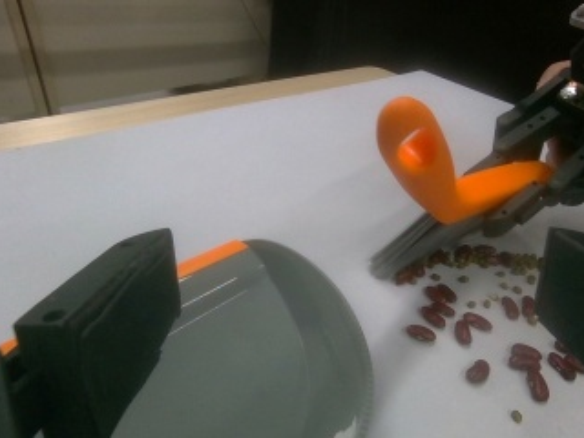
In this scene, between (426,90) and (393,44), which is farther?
(393,44)

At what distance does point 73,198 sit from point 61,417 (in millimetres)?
259

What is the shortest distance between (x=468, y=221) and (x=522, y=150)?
0.217 feet

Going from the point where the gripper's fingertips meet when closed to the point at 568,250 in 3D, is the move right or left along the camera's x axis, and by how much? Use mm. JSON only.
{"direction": "right", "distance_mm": 37}

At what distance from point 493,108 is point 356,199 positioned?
14.65 inches

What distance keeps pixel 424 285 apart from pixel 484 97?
0.477 metres

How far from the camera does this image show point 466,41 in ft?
3.071

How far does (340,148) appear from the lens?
396 millimetres

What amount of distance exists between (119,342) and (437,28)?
117.2 cm

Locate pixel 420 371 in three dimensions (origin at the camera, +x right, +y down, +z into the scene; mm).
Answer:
(66, 79, 199)

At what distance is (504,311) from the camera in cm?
23.8

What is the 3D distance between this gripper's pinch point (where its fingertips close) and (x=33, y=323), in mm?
77

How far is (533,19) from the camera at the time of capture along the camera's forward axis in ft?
2.503

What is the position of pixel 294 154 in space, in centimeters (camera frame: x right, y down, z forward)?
(0.3, -6.1, 37.5)

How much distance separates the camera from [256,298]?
0.225 meters

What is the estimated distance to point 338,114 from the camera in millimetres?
469

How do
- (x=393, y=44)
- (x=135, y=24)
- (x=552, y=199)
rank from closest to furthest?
1. (x=552, y=199)
2. (x=393, y=44)
3. (x=135, y=24)

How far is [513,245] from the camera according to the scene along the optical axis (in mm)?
294

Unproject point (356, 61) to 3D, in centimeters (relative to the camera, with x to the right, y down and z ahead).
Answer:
(23.8, -57.5, 142.8)

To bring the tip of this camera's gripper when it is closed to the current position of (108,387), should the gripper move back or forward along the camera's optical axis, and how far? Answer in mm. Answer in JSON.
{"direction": "back", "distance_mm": 46}

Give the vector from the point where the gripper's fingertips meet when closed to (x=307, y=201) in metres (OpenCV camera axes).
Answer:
(-0.004, -0.021, 0.201)

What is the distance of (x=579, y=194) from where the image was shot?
0.722 feet

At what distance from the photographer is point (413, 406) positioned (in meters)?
0.184

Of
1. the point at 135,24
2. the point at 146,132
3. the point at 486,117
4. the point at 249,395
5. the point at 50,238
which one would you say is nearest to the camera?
the point at 249,395

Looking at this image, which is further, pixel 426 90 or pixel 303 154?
pixel 426 90

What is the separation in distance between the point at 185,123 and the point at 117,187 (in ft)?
0.405

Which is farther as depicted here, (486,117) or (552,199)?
(486,117)
